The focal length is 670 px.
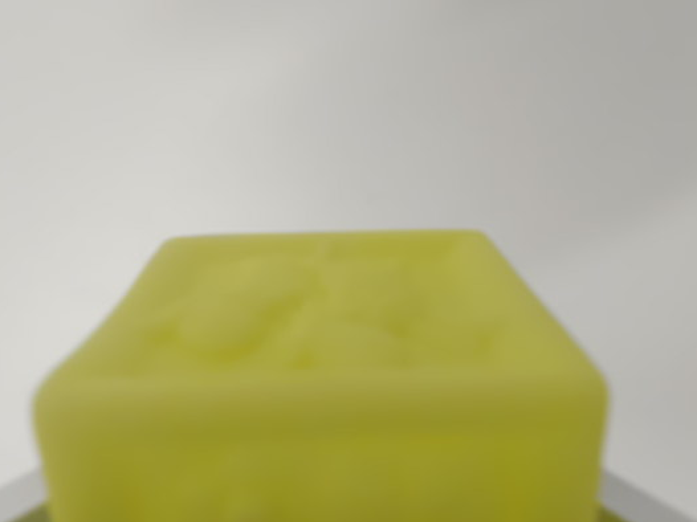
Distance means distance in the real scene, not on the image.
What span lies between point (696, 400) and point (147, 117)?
30.4cm

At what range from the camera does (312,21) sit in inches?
11.45

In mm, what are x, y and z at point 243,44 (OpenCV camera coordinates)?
(-46, -95, 293)

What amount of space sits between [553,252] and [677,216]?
5.9cm

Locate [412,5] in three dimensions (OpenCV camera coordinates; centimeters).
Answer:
(2.8, -11.1, 29.0)

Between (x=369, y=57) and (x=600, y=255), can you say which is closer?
(x=369, y=57)

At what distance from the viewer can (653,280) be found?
33.1 centimetres

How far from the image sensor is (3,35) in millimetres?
289

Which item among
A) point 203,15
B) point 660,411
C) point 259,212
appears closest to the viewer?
point 203,15

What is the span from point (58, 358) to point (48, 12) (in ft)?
0.54

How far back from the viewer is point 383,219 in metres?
0.32

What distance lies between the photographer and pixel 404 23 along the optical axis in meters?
0.29

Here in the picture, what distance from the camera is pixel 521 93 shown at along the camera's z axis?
11.92 inches

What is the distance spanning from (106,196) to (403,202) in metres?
0.14

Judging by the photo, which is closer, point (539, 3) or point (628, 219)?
point (539, 3)

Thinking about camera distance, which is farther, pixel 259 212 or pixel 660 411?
pixel 660 411

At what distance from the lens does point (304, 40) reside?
293 millimetres

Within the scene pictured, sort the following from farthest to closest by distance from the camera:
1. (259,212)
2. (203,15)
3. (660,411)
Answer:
(660,411) > (259,212) > (203,15)

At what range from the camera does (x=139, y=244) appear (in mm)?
321

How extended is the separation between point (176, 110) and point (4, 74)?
76 millimetres

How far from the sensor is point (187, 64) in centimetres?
29.5

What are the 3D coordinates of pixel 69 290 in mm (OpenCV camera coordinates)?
(-137, 15, 328)

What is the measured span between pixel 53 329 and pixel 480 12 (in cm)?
25.2
